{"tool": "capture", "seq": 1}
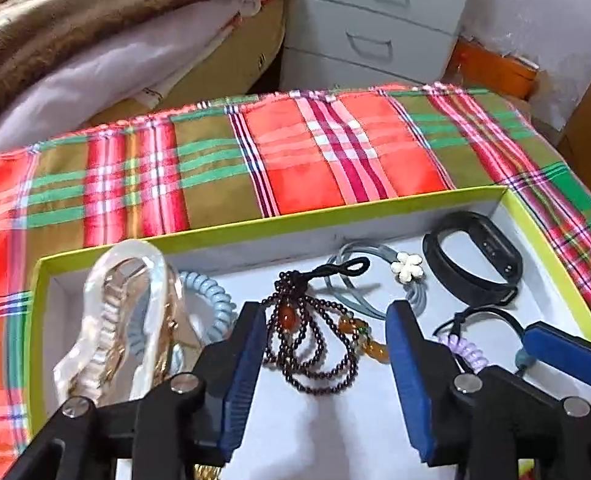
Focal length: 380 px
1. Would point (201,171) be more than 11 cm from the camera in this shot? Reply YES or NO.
YES
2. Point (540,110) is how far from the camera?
112.5 cm
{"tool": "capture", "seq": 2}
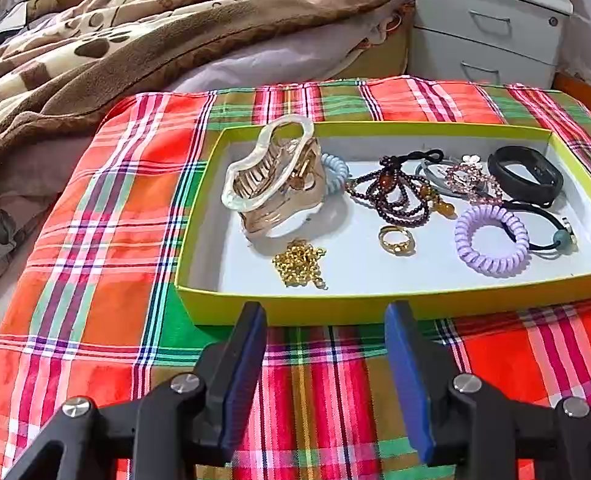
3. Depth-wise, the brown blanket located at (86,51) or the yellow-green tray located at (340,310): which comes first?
the yellow-green tray
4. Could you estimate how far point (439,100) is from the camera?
33.8 cm
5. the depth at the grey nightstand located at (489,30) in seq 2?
70.6 cm
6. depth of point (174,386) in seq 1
7.9 cm
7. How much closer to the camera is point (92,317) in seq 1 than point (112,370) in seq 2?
4.6 cm
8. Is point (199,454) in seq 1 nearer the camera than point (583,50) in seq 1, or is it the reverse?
point (199,454) in seq 1
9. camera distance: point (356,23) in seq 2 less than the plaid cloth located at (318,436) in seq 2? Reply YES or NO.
NO
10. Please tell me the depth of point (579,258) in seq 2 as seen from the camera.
20.6 cm
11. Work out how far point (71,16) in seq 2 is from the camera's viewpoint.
91.5 cm
